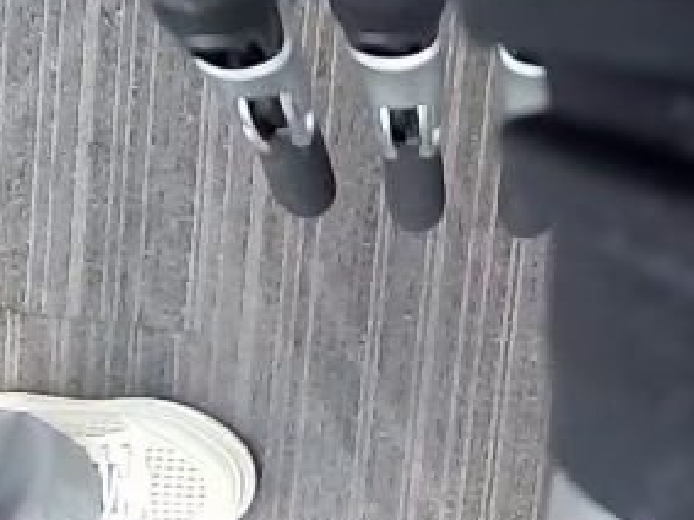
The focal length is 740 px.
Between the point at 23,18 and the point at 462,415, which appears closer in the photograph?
the point at 462,415

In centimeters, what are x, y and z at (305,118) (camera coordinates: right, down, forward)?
(-0.7, -2.8, 15.5)

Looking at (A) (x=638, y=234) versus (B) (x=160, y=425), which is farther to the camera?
(B) (x=160, y=425)

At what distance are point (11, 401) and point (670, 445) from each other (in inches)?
24.97

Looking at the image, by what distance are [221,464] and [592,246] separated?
532 millimetres

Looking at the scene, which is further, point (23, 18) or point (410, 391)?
point (23, 18)

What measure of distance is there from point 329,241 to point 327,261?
0.048ft

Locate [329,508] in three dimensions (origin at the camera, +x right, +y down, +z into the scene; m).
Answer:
(-0.011, 0.187, 0.566)

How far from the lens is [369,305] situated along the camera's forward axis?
0.555 metres

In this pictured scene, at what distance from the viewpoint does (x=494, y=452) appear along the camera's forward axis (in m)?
0.528

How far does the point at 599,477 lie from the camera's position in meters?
0.061

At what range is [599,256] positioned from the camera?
0.189 ft

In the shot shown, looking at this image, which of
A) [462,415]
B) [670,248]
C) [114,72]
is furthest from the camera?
[114,72]

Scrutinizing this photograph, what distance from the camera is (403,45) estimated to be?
13.3 centimetres

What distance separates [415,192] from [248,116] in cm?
4.8

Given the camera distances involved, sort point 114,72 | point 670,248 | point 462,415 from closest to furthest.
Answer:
1. point 670,248
2. point 462,415
3. point 114,72

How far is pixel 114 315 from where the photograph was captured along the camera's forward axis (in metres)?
0.612

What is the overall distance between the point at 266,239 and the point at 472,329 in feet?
0.548

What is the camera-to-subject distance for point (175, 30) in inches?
4.63

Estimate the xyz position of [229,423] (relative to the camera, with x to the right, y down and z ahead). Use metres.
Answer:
(-0.084, 0.123, 0.588)

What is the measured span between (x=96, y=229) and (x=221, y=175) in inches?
4.10

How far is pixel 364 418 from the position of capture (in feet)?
1.827

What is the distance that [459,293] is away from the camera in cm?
53.5
